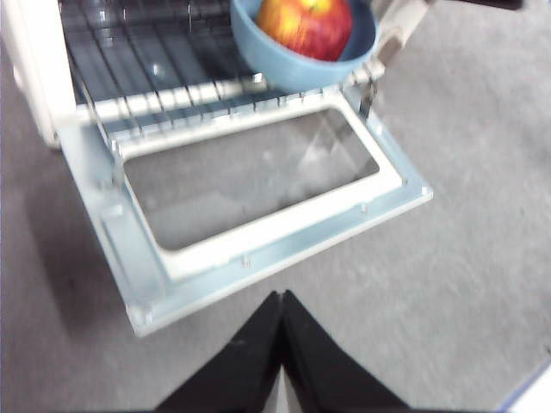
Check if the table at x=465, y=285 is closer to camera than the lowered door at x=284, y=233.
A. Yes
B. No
B

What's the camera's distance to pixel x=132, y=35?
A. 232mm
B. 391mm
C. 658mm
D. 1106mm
B

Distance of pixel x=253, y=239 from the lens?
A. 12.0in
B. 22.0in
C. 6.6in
A

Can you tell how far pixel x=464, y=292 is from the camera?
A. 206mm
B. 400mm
B

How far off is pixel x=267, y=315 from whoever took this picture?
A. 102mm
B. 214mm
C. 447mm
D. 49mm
A

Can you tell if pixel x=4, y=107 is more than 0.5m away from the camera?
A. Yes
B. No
B

